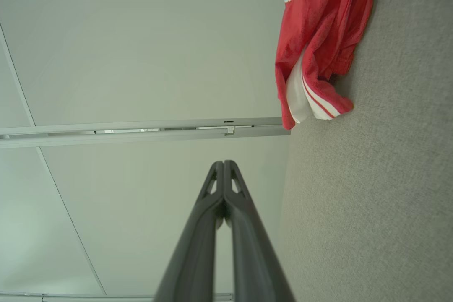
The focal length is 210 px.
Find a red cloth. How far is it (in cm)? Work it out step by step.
Position in the image: (324, 23)
Edge pixels: (276, 55), (349, 68)
Apparent size = sqrt((349 - 276)**2 + (68 - 55)**2) = 74 px
Physical size ~ 7.3 cm
Distance from the camera = focal length * physical size / apparent size = 210 * 7.3 / 74 = 20.7 cm
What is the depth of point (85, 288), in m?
1.125
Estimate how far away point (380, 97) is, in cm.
16.3
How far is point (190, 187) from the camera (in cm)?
86.1
